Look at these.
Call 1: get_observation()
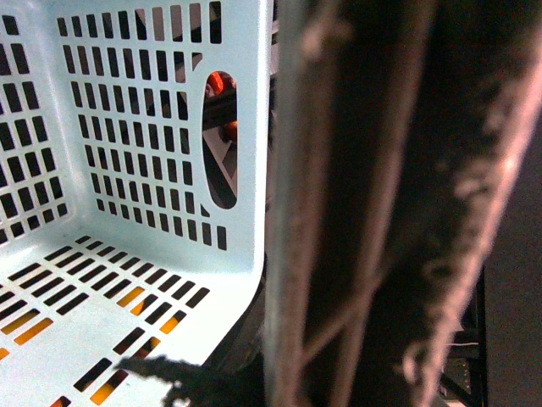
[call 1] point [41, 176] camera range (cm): 29.6
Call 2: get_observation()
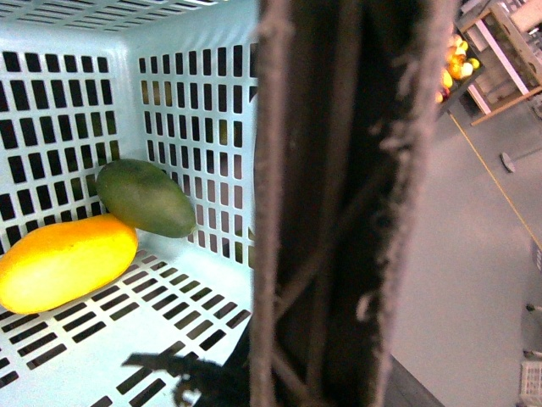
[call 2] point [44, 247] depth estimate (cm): 24.7
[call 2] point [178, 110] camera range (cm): 28.6
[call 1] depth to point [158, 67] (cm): 25.2
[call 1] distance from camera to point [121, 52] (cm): 25.8
